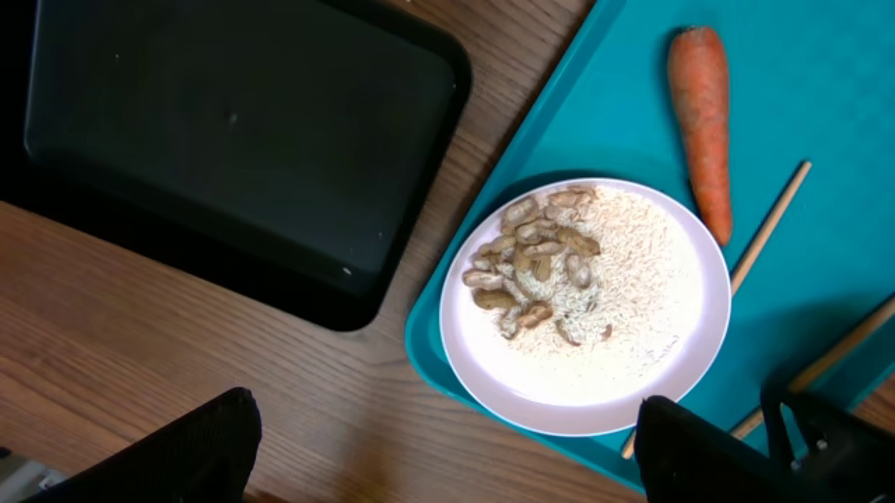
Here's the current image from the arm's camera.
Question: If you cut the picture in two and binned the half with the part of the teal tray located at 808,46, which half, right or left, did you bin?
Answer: right

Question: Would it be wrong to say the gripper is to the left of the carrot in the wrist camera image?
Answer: no

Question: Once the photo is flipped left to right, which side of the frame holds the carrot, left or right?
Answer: left

